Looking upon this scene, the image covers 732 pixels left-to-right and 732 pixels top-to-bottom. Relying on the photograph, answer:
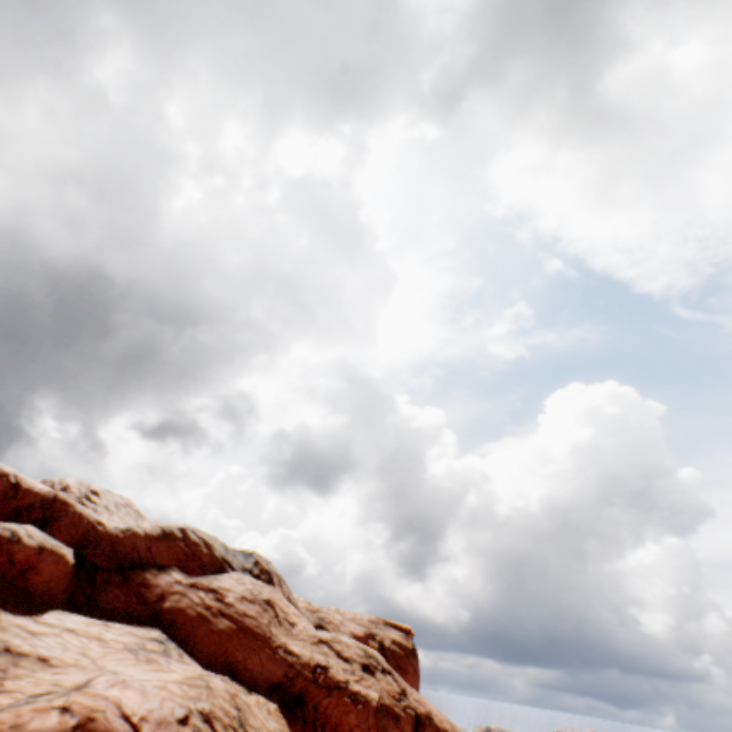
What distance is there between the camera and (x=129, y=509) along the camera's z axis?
3984 centimetres

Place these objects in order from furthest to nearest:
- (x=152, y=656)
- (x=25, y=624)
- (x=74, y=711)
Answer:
(x=152, y=656)
(x=25, y=624)
(x=74, y=711)

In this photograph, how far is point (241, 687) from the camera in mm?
25023

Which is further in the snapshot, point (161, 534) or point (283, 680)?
point (161, 534)

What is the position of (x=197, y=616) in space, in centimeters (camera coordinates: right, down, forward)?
(-859, 1268, 2732)

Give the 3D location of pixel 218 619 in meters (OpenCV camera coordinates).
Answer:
(-7.69, 13.11, 27.93)

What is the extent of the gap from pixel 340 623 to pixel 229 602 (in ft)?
38.5

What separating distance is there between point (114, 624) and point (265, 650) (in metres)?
7.75

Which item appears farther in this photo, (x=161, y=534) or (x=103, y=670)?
(x=161, y=534)

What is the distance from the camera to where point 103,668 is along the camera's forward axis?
730 inches

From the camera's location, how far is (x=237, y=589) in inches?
1217

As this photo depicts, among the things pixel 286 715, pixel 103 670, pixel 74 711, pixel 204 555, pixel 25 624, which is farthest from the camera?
pixel 204 555

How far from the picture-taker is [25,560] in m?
22.8

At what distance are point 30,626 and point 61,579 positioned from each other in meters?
4.11

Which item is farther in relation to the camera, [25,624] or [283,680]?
[283,680]

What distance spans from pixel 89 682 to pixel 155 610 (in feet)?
32.9

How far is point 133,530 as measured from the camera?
29.9 meters

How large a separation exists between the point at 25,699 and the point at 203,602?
13413 mm

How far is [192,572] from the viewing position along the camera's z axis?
30.8 metres

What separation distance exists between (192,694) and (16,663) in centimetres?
593

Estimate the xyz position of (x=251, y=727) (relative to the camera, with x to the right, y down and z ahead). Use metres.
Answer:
(-3.99, 12.39, 18.61)

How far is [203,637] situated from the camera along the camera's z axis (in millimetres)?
26700

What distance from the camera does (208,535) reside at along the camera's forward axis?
34.2 meters
